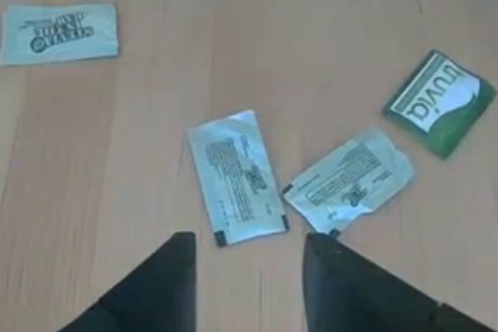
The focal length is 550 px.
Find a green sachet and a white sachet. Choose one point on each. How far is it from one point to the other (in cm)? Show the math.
Green sachet: at (443, 98), depth ≈ 28.0 cm
White sachet: at (243, 206), depth ≈ 25.7 cm
Gap across the image ≈ 11.8 cm
Depth gap = 28.0 − 25.7 = 2.3 cm
Total distance = √(gap across the image² + depth gap²) = √(11.8² + 2.3²) = 12.0 cm
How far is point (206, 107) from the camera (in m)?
0.28
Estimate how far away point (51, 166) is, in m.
0.27
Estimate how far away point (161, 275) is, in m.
0.08
